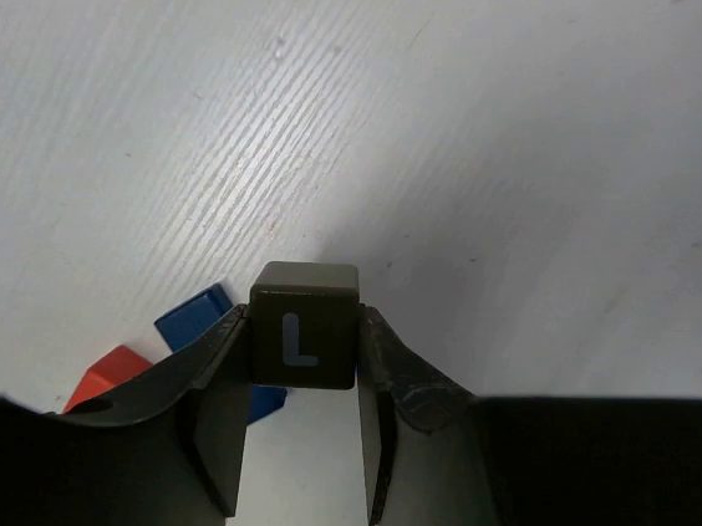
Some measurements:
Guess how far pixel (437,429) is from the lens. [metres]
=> 0.047
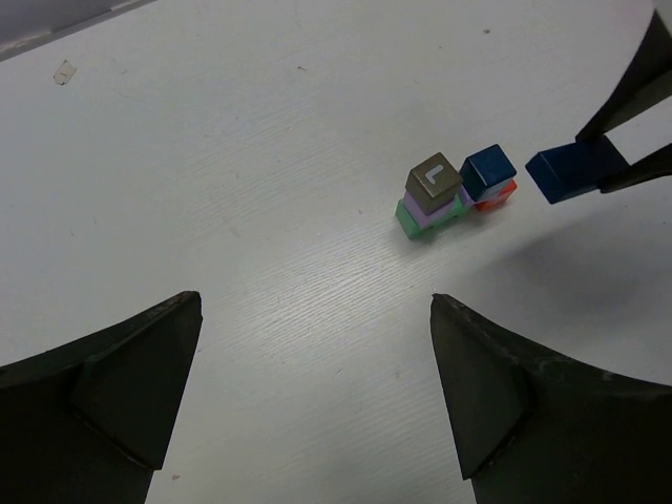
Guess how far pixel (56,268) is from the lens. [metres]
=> 0.392
